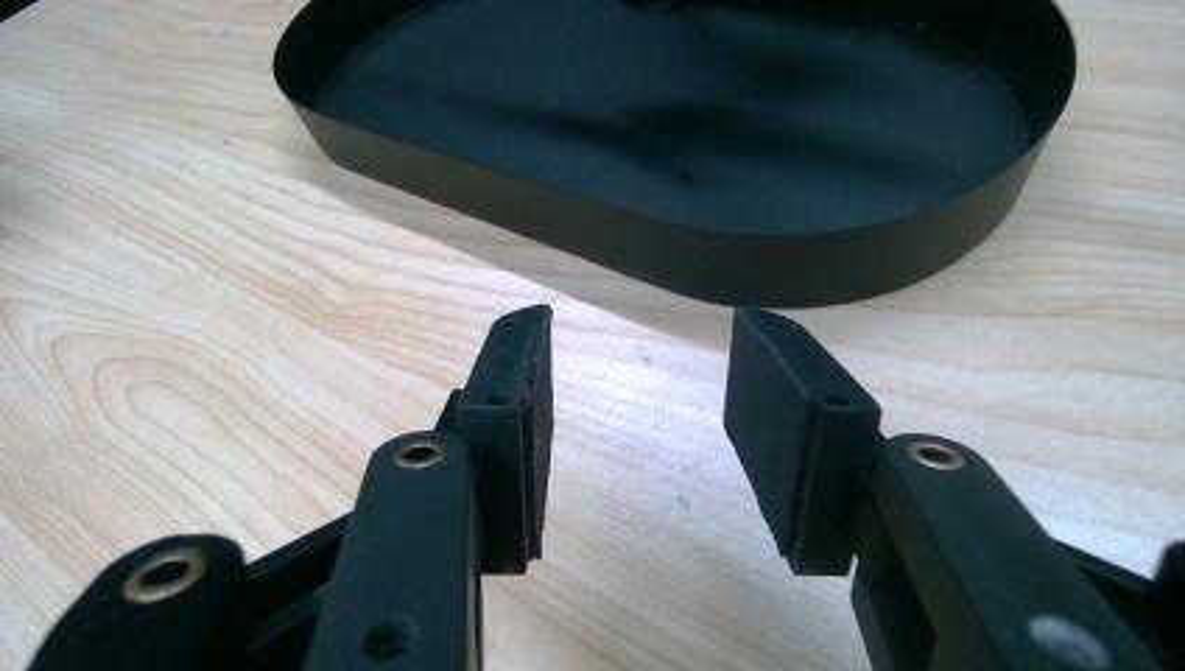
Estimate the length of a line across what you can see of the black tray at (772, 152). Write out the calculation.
Actual span ≈ 23.6 cm
Opposite edges: (325, 153), (1038, 153)
Span in pixels = 1038 - 325 = 713 px
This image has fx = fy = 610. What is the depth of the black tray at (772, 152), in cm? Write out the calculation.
Distance from the camera = focal length · actual span / span in pixels = 610 · 23.6 / 713 = 20.2 cm
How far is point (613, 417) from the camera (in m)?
0.159
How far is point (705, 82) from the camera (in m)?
0.231
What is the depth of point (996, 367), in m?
0.147
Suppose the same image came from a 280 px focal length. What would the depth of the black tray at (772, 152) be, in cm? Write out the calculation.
Distance from the camera = focal length · actual span / span in pixels = 280 · 23.6 / 713 = 9.3 cm
